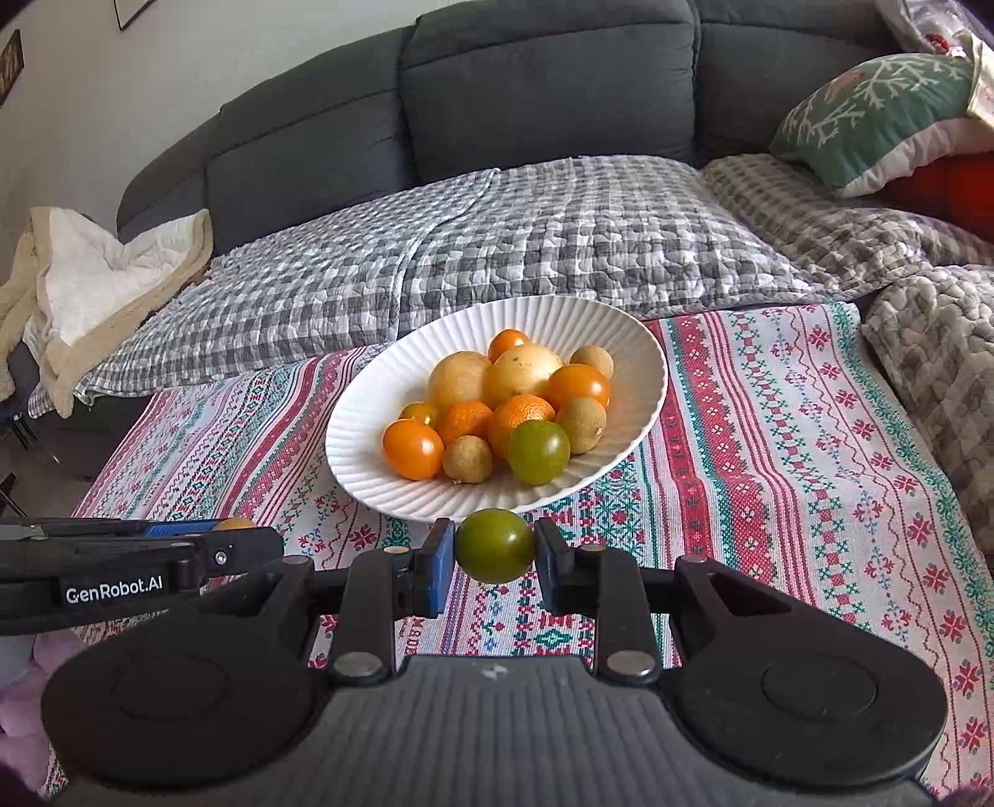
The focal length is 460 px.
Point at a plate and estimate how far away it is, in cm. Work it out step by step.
Position in the image: (367, 429)
Opposite edges: (329, 468), (663, 352)
Size in pixels = √((663 − 329)² + (468 − 352)²) = 354 px
Actual size ≈ 20.5 cm
Distance from the camera = focal length × actual size / size in pixels = 460 × 20.5 / 354 = 26.6 cm
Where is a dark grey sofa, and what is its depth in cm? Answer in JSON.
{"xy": [547, 75], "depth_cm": 65.3}
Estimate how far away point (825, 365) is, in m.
0.262
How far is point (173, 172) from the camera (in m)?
0.964
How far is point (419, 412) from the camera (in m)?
0.272
